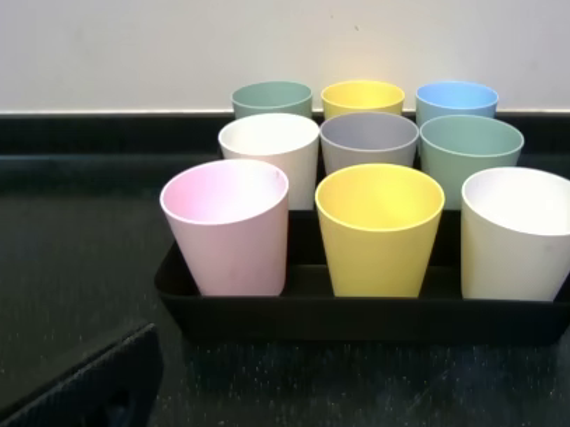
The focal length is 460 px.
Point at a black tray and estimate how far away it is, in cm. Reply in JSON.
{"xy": [304, 314], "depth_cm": 27.5}
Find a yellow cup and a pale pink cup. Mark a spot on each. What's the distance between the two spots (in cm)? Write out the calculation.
Yellow cup: at (380, 200), depth ≈ 31.0 cm
Pale pink cup: at (224, 199), depth ≈ 30.1 cm
Difference in the image plane ≈ 10.3 cm
Depth difference = 31.0 − 30.1 = 0.9 cm
Straight-line distance = √(difference in the image plane² + depth difference²) = √(10.3² + 0.9²) = 10.3 cm
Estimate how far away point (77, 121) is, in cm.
50.6
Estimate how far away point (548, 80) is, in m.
0.468
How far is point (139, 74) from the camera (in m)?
0.491
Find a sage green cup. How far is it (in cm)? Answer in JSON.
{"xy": [457, 132], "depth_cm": 39.0}
